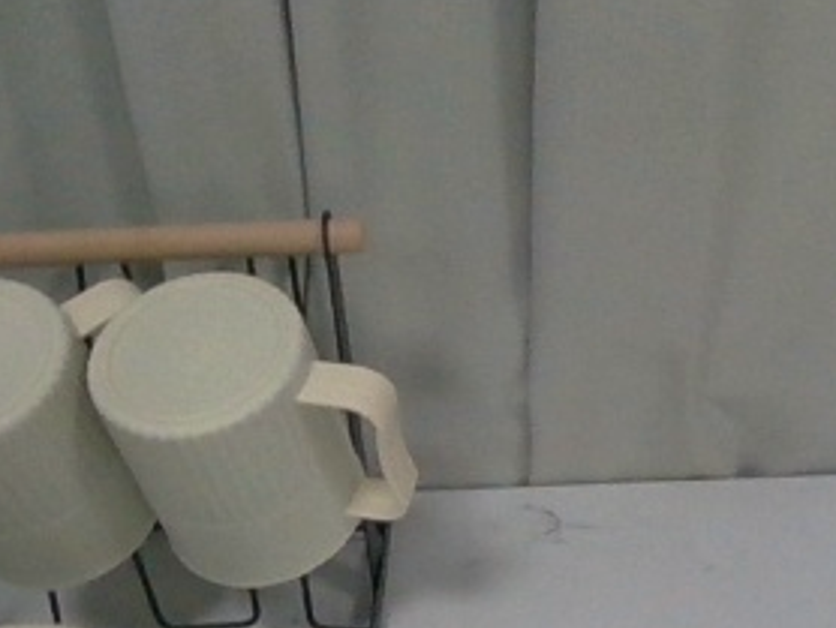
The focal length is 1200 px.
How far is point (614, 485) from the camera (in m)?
0.625
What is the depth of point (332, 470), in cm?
44.2
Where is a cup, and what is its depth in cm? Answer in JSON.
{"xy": [224, 413], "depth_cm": 39.5}
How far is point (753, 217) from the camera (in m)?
0.532
